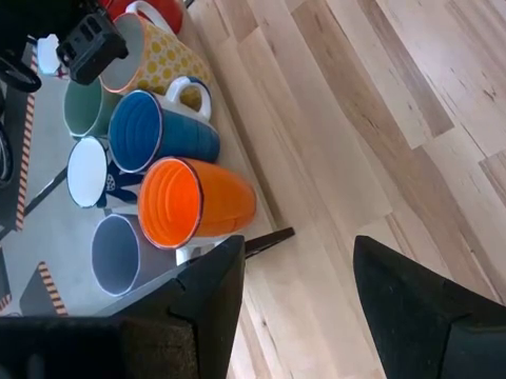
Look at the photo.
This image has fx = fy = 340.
To reach the handle at <185, 82>, the hand has to go left.
To reach the green mug at <92, 101>, the hand has to go left.
To reach the orange mug at <197, 201>, the hand has to go left.
For the arm to point straight at the green mug at <92, 101>, its up/down shift in the gripper's own frame is 1.8 centimetres up.
